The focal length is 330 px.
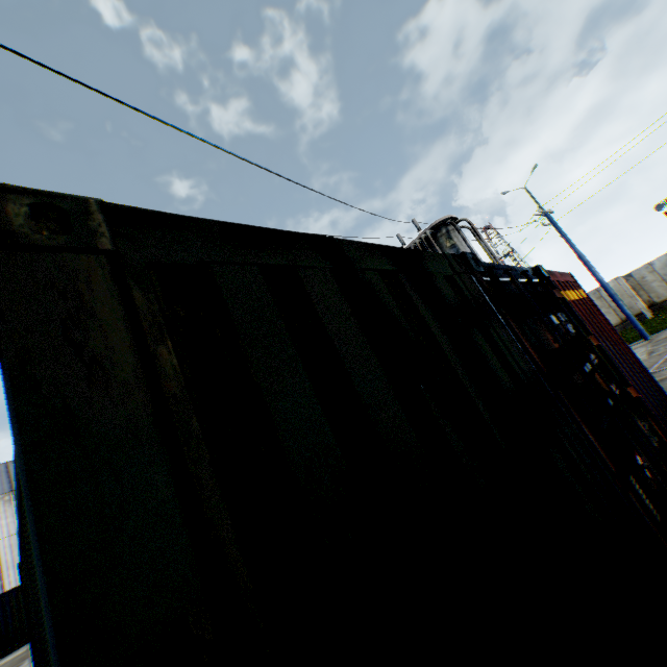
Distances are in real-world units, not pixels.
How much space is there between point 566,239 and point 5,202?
2131cm

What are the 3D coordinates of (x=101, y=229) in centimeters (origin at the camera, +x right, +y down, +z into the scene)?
(-60, -27, 87)

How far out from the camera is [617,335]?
586 centimetres

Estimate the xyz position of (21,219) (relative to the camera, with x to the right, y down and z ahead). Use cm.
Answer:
(-71, -26, 76)

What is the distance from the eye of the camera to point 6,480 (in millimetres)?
34312

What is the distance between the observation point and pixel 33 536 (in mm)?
593

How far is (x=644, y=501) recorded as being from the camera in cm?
236

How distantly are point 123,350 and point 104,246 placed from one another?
0.30 m

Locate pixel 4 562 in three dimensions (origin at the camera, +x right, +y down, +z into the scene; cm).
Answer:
(-2784, 1937, 2823)

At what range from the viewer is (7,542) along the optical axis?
95.6ft

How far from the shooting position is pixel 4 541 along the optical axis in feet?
95.4

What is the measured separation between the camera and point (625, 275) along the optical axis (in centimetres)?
2525

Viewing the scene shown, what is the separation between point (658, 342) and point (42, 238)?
18.8 m

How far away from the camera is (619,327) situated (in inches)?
917

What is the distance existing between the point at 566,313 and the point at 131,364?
459 centimetres

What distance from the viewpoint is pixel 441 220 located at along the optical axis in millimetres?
9859
